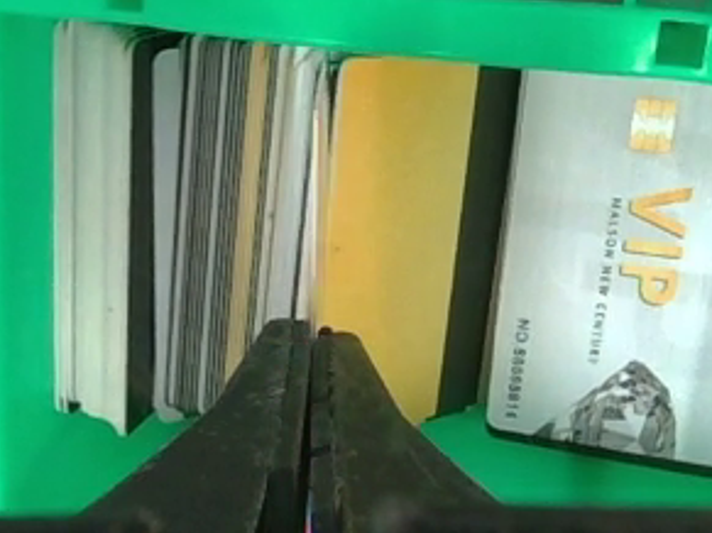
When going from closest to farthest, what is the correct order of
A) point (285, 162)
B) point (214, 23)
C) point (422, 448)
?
point (422, 448), point (214, 23), point (285, 162)

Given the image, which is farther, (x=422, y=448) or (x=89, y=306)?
(x=89, y=306)

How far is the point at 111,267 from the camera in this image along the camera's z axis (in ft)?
0.707

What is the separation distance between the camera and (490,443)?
0.800ft

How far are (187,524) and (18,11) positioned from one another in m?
0.127

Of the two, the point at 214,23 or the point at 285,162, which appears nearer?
the point at 214,23

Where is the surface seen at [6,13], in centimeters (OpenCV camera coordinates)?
(-6.2, -4.5, 18.4)

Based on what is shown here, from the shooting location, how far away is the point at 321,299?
0.221 metres

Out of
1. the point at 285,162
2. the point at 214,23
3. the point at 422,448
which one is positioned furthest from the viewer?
the point at 285,162

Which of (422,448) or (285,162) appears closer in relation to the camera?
(422,448)

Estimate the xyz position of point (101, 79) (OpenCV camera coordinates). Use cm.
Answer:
(-5.0, -3.6, 20.2)

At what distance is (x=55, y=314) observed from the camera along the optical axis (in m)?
0.216

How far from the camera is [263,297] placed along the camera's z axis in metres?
0.222

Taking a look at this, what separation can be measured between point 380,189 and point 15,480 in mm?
95

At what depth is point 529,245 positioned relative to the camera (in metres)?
0.230

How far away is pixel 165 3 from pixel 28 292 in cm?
6.9

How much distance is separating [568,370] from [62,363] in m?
0.110

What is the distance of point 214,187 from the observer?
0.713 ft

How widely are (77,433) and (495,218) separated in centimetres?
10.1

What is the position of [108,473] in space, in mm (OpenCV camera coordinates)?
(-52, 43, 223)

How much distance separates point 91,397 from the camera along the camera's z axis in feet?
0.735

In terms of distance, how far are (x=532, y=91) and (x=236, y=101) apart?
0.062 m

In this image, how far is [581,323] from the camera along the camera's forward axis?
0.766ft
